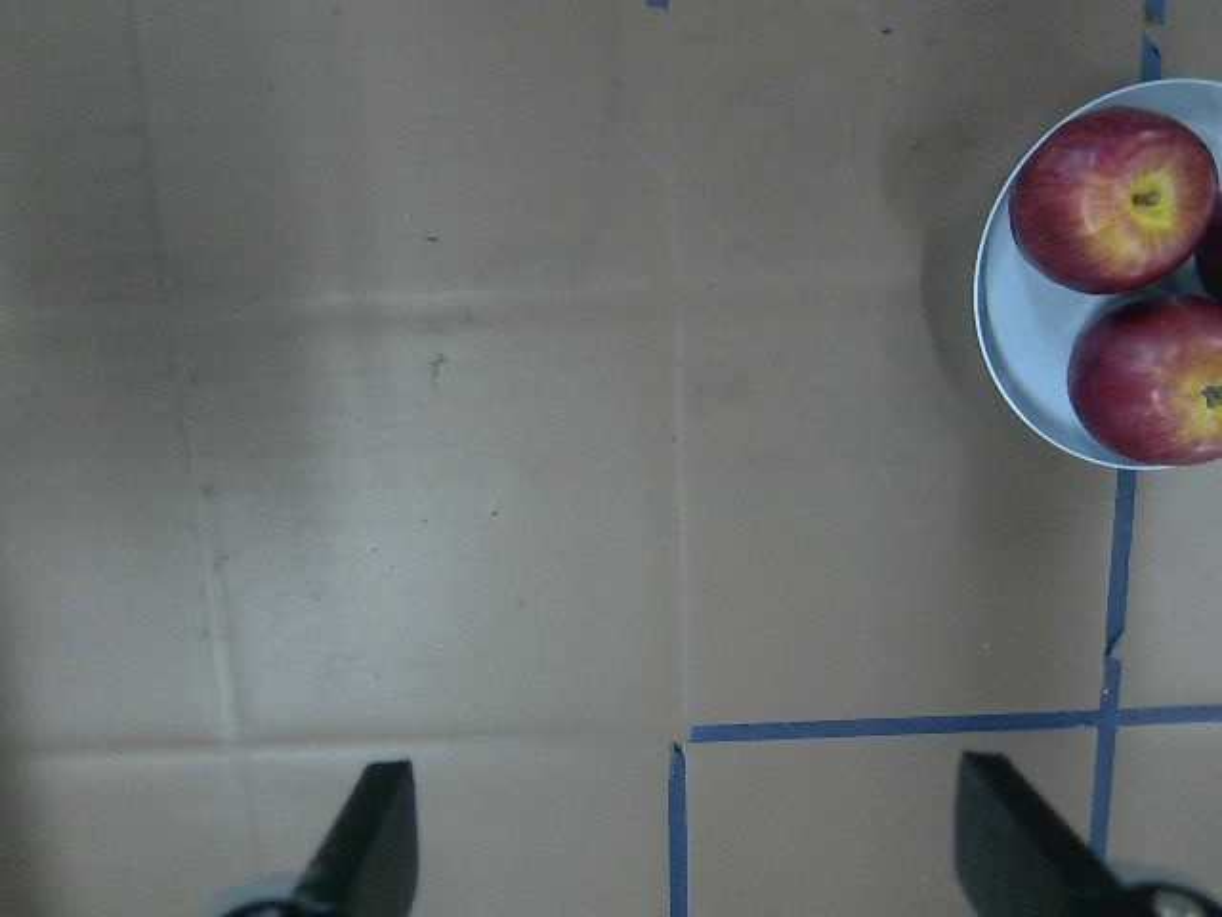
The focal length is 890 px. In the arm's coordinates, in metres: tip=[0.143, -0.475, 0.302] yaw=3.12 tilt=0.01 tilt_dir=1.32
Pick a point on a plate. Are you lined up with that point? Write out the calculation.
Plate: at (1028, 319)
Where the gripper would land: (641, 500)
Error right in the picture ≈ 0.191 m
Error up in the picture ≈ 0.088 m
Picture right, in the arm's axes = (cos(yaw), sin(yaw)) = (cos(3.12), sin(3.12)) = (-1.000, 0.022)
Picture up, in the arm's axes = (-sin(yaw), cos(yaw)) = (-0.022, -1.000)
Move = error right * picture right + error up * picture up = 0.191 * (-1.000, 0.022) + 0.088 * (-0.022, -1.000) = (-0.193, -0.084) m
New position = tip + move = (0.143, -0.475) + (-0.193, -0.084) = (-0.050, -0.559) m
Length of the move = sqrt((-0.193)^2 + (-0.084)^2) = 0.210 m
Lined up (within 0.02 m)? 0.210 >= 0.02, so no
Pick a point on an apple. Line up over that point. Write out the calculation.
Apple: at (1114, 195)
Where the gripper would land: (641, 500)
Error right in the picture ≈ 0.195 m
Error up in the picture ≈ 0.136 m
Picture right, in the arm's axes = (cos(yaw), sin(yaw)) = (cos(3.12), sin(3.12)) = (-1.000, 0.022)
Picture up, in the arm's axes = (-sin(yaw), cos(yaw)) = (-0.022, -1.000)
Move = error right * picture right + error up * picture up = 0.195 * (-1.000, 0.022) + 0.136 * (-0.022, -1.000) = (-0.198, -0.132) m
New position = tip + move = (0.143, -0.475) + (-0.198, -0.132) = (-0.055, -0.607) m
Length of the move = sqrt((-0.198)^2 + (-0.132)^2) = 0.238 m
Lined up already (within 0.02 m)? 0.238 >= 0.02, so no
